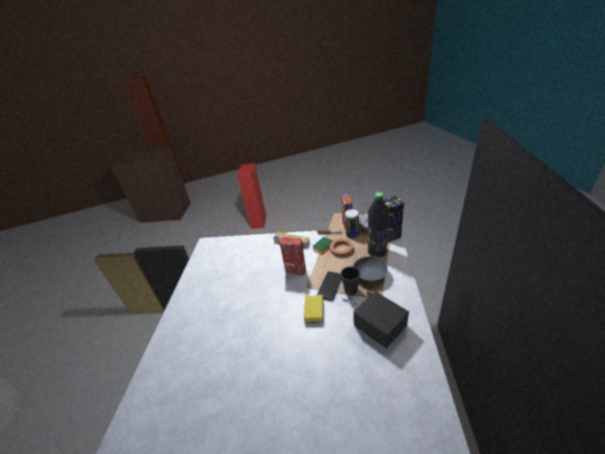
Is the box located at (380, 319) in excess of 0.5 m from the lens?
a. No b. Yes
b
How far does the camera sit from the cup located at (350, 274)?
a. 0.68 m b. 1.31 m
b
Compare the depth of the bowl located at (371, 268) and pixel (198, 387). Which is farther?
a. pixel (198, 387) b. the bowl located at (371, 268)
b
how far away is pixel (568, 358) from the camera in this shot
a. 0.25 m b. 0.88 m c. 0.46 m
b
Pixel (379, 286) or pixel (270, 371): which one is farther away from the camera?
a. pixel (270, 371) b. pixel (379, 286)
b
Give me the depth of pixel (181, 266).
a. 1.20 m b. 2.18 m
b
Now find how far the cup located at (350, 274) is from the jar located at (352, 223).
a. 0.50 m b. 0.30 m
b
